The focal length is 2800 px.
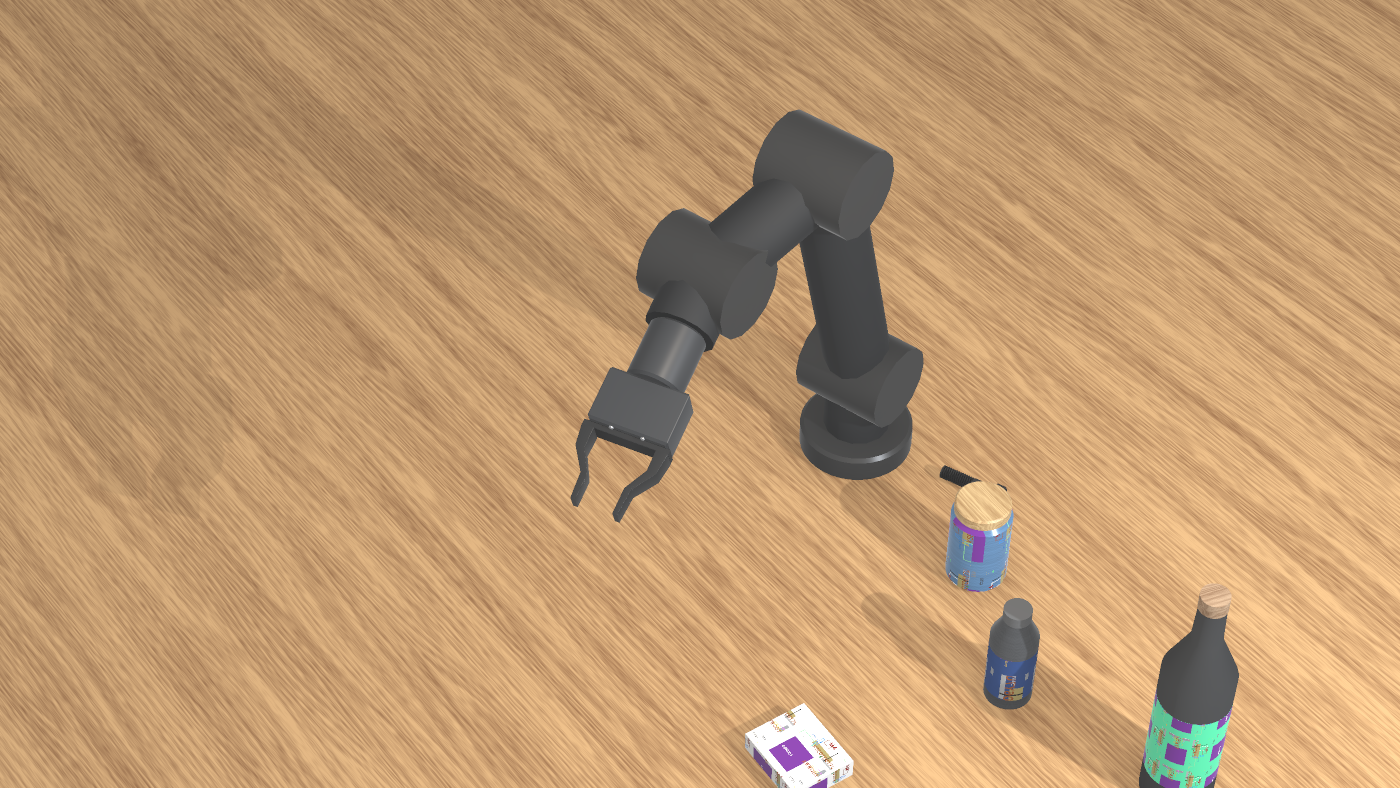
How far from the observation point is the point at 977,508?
2979 mm

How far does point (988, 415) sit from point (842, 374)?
0.247m

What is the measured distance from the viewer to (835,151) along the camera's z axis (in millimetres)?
2771

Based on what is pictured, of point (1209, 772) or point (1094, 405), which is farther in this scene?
point (1094, 405)

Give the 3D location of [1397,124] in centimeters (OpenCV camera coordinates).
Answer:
(89.9, -34.7, 360.3)

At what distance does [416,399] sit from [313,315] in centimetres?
19.3

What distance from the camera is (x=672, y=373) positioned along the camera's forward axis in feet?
9.048

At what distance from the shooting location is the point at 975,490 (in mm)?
2998

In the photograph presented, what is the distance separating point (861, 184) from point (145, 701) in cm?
92.8

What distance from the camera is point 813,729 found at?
2.886 meters

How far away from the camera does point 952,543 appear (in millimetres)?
3015

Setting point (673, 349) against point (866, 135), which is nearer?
point (673, 349)

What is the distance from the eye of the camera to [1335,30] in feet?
12.265

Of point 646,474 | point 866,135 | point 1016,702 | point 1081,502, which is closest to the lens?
point 646,474

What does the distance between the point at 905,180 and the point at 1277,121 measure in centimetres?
50.0

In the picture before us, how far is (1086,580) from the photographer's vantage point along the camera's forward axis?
306.2 cm

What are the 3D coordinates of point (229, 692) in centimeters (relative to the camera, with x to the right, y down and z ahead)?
(-49.6, 31.5, 294.9)
